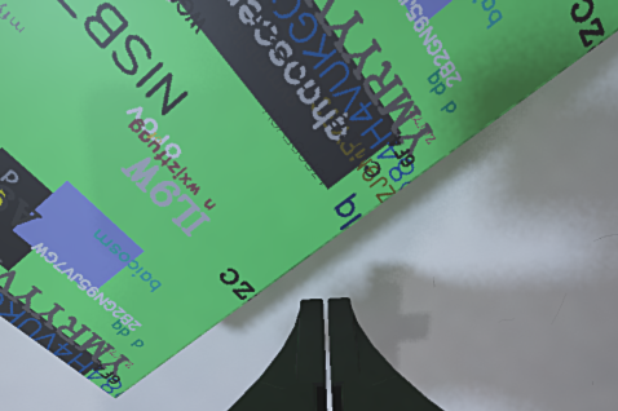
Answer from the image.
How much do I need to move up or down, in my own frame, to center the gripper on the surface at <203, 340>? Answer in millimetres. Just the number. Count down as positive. 35
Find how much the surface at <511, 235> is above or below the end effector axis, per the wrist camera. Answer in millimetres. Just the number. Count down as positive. -6
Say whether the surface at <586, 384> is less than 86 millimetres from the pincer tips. No
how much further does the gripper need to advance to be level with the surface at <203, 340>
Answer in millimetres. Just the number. 43
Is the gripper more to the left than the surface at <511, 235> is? Yes
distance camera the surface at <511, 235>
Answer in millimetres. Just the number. 150
